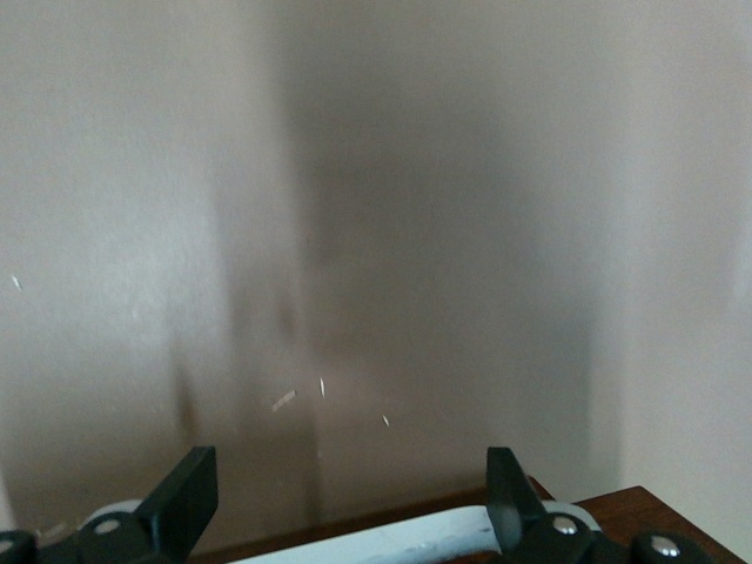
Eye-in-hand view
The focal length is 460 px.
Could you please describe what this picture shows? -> Two black gripper fingers are at the bottom of the view, with a long white object and a dark brown wooden surface near them, in front of a plain, greyish, slightly scuffed wall-like surface.
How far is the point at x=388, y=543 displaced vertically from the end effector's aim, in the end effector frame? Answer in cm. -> 2.9 cm down
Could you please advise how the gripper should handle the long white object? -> Approach it slowly and grip it gently across its narrow side, keeping clear of the surface behind it.
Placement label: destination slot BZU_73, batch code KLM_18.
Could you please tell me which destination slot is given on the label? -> Slot BZU_73
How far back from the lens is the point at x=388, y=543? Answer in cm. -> 16.2 cm
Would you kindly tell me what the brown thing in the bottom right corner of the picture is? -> It looks like the corner of a dark brown wooden surface.
